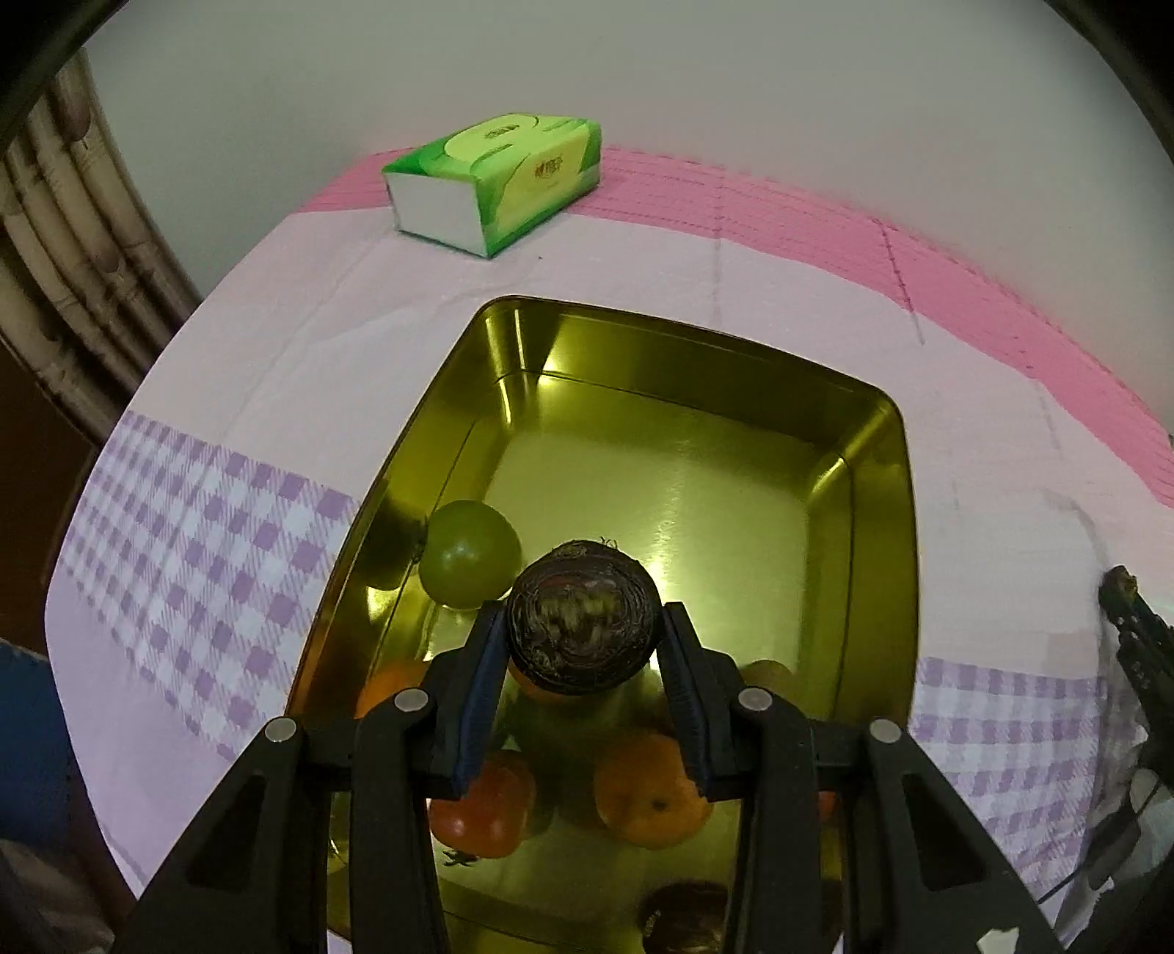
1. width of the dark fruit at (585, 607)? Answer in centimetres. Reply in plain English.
Side to side, the width of the dark fruit at (585, 607) is about 3.7 cm.
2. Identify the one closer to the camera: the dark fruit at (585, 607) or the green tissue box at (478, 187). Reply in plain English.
Between the dark fruit at (585, 607) and the green tissue box at (478, 187), the one more in the foreground is the dark fruit.
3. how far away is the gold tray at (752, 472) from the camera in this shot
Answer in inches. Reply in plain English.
The depth of the gold tray at (752, 472) is 7.4 in.
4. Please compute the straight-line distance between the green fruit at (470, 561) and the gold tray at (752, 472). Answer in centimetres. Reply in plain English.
The vector from the green fruit at (470, 561) to the gold tray at (752, 472) has a length of 12.4 cm.
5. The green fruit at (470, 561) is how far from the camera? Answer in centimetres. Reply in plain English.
The distance between the lens and the green fruit at (470, 561) is 14.1 cm.
